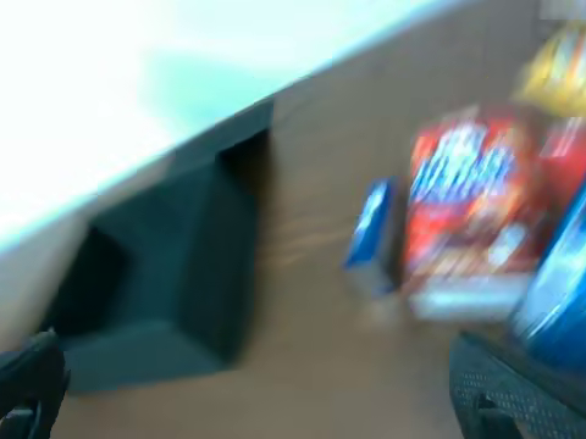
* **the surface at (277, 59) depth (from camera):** 61 cm.
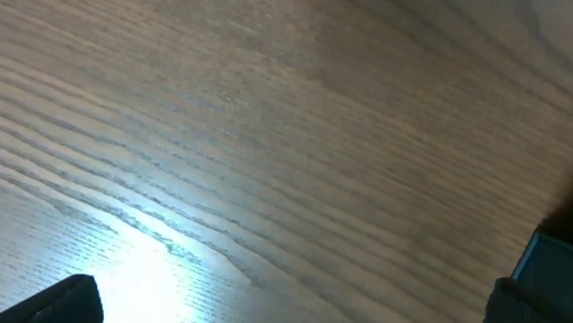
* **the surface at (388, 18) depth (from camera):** 27 cm.
